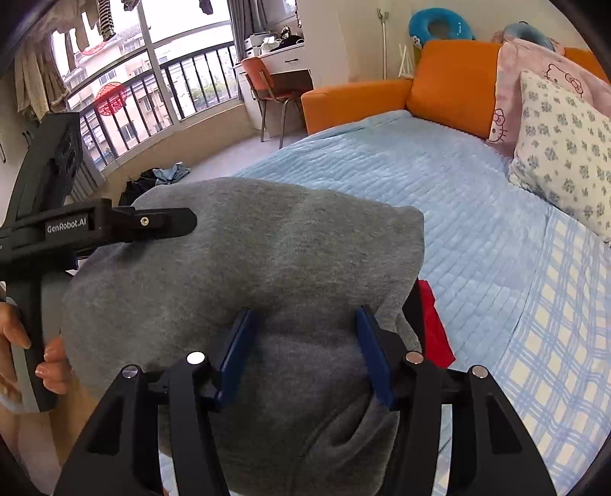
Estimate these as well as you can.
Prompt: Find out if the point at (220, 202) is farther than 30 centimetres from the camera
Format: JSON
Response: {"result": false}

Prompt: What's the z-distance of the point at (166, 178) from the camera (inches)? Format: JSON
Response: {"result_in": 68.3}

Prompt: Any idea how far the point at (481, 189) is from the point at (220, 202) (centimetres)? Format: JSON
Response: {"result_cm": 51.0}

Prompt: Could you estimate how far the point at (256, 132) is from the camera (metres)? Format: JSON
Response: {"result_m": 2.201}

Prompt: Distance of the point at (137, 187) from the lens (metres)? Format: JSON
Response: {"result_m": 1.660}

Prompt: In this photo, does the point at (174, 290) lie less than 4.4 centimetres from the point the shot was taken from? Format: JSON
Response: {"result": false}

